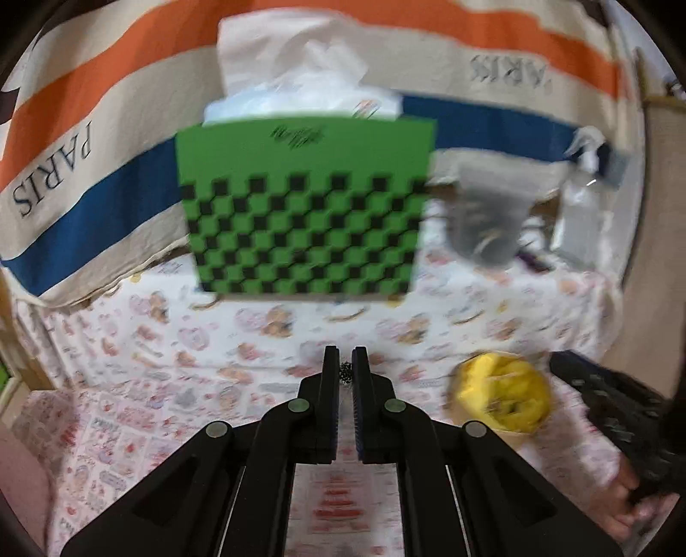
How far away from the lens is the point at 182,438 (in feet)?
0.655

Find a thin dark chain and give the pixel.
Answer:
[345,374]

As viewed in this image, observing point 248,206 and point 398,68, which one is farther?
point 398,68

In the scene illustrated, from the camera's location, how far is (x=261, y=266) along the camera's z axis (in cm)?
18.6

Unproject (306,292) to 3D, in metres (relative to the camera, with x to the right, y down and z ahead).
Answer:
(-0.026, 0.005, 0.200)

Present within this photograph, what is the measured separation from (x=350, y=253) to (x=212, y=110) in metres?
0.158

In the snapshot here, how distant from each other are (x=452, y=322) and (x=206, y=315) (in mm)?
247

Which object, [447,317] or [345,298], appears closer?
[345,298]

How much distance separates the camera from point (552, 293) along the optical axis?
0.239 meters

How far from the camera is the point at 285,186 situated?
0.156m

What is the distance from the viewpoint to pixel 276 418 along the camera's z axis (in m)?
0.070

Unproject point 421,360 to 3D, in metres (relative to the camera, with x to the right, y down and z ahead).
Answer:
(0.089, 0.083, 0.276)

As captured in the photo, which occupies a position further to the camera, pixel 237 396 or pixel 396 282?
pixel 237 396

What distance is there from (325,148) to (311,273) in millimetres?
89

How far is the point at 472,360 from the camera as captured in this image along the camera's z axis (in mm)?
272

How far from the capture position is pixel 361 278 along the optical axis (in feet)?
0.643

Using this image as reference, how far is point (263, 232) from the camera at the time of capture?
6.78 inches

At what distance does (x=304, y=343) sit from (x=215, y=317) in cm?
9.1
